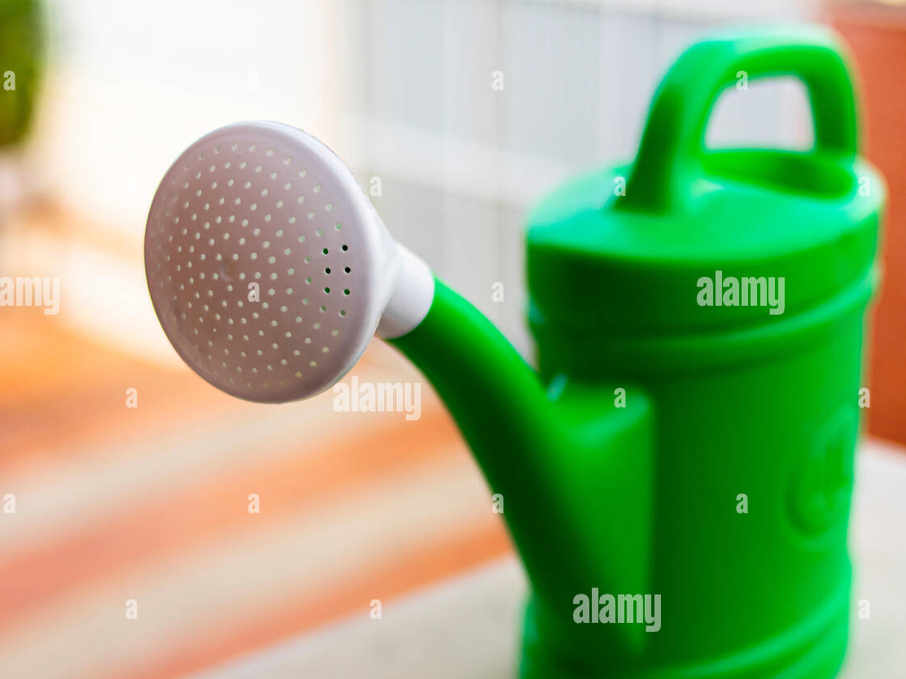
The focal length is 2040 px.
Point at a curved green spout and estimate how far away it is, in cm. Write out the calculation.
Position in the image: (549, 467)
Edge pixels: (441, 282), (645, 637)
Apparent span = sqrt((645 - 441)^2 + (637 - 282)^2) = 409 px
Real span ≈ 20.7 cm
Distance from the camera = focal length * real span / apparent span = 2040 * 20.7 / 409 = 103.2 cm
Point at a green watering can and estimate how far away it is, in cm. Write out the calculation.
Position in the image: (616, 398)
Edge pixels: (246, 123), (849, 577)
Apparent span = sqrt((849 - 246)^2 + (577 - 123)^2) = 755 px
Real span ≈ 38.8 cm
Distance from the camera = focal length * real span / apparent span = 2040 * 38.8 / 755 = 104.8 cm
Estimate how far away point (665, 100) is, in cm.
102.6
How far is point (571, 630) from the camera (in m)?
1.088
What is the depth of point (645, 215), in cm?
104.2
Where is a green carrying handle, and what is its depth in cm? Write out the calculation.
Position in the image: (704, 88)
Edge pixels: (615, 204), (842, 52)
Apparent span = sqrt((842 - 615)^2 + (204 - 52)^2) = 273 px
Real span ≈ 13.9 cm
Distance from the camera = focal length * real span / apparent span = 2040 * 13.9 / 273 = 103.9 cm
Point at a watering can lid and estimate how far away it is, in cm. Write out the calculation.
Position in the image: (715, 205)
Edge pixels: (534, 310), (854, 123)
Apparent span = sqrt((854 - 534)^2 + (310 - 123)^2) = 371 px
Real span ≈ 18.9 cm
Distance from the camera = focal length * real span / apparent span = 2040 * 18.9 / 371 = 103.9 cm
